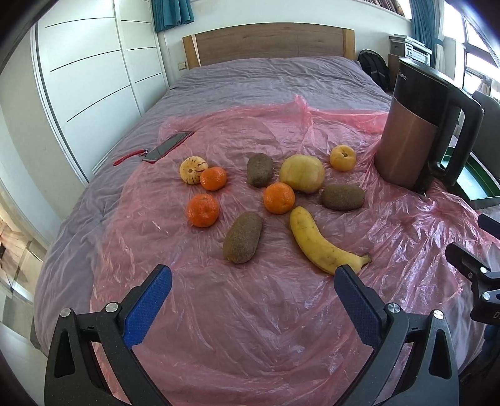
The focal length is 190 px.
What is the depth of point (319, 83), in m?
0.786
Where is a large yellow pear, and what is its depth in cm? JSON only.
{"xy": [302, 173], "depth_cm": 26.9}
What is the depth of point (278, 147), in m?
0.357
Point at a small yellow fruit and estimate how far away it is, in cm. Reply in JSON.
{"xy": [342, 157], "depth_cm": 30.2}
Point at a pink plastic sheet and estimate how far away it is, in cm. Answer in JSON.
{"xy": [281, 312], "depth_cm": 17.0}
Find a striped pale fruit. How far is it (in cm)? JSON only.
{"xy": [193, 165], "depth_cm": 33.0}
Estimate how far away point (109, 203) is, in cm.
34.0
